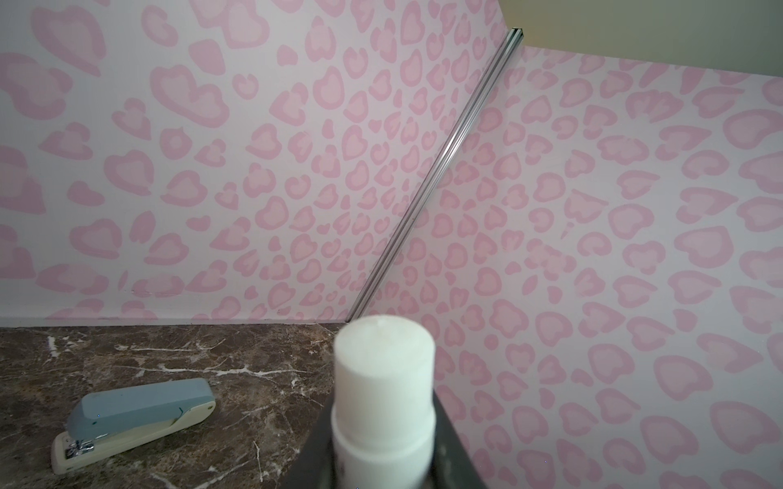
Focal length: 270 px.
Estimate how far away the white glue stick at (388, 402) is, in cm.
6.1
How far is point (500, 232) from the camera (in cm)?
72.2
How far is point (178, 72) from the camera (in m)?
0.40
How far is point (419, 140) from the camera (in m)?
0.77
